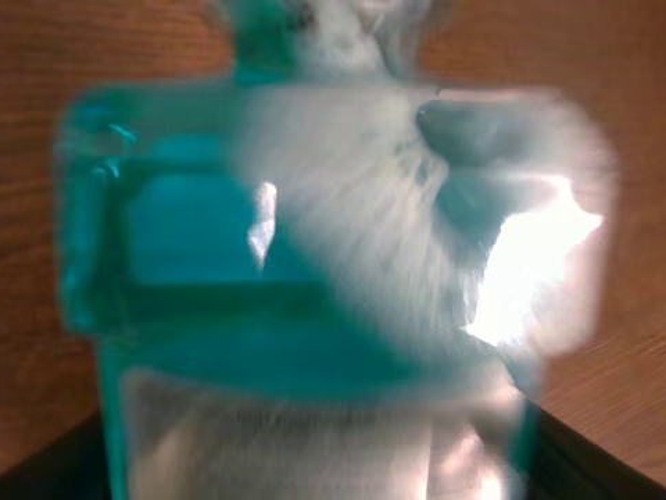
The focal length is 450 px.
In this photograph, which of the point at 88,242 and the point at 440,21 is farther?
the point at 440,21

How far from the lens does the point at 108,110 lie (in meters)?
0.125

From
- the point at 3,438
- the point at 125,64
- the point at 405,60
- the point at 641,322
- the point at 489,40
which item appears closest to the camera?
the point at 3,438

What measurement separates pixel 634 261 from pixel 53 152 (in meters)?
0.275

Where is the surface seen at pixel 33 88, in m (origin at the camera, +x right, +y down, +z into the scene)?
(-0.079, -0.043, 0.116)

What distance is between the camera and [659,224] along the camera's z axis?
0.267m

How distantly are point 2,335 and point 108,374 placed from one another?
1.05 inches

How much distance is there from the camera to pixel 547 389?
202 millimetres

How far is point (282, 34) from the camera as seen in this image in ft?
0.505

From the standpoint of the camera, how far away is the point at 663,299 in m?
0.260

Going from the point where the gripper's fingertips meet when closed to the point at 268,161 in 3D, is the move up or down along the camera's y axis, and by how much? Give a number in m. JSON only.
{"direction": "up", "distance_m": 0.063}

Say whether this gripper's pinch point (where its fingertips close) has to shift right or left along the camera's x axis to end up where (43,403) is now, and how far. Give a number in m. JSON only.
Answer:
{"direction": "left", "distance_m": 0.069}

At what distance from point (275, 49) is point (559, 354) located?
0.589ft

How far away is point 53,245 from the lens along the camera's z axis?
4.51 inches

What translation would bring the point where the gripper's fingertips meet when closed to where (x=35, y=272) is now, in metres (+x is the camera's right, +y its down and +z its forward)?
(-0.072, -0.028, 0.017)

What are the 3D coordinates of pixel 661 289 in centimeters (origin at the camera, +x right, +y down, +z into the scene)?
(18.7, 2.2, 25.9)

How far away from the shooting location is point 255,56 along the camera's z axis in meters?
0.150

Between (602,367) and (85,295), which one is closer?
(85,295)

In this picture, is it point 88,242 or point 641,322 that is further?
point 641,322

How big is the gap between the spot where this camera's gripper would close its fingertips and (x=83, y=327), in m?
0.066

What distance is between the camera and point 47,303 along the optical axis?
112mm

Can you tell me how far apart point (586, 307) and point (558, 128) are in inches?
3.56

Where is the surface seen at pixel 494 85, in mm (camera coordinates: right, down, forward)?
(74, -76, 209)

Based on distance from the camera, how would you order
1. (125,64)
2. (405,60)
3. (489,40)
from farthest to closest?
(489,40)
(405,60)
(125,64)

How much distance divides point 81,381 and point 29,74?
0.269 feet

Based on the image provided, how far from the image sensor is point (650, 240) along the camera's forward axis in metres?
0.260

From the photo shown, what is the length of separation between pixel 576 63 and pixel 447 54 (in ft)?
0.319
